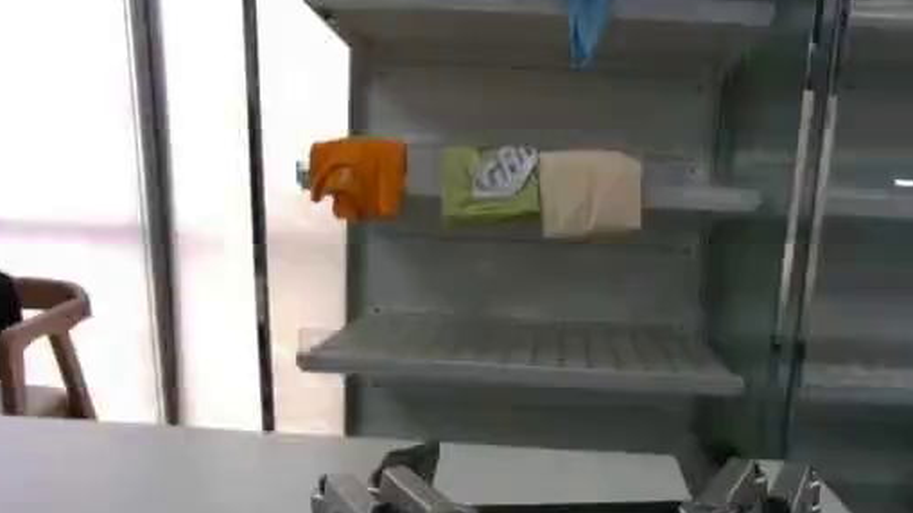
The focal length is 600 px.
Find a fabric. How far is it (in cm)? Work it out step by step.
Location: (357, 165)
Opposite edges: (311, 179), (404, 179)
Span in pixels = 404 − 311 = 93 px
Real span ≈ 18.4 cm
Depth = focal length × real span ÷ span in pixels = 600 × 18.4 ÷ 93 = 118.7 cm
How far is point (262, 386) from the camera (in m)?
1.12
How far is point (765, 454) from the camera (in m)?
1.11
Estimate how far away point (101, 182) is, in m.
1.78
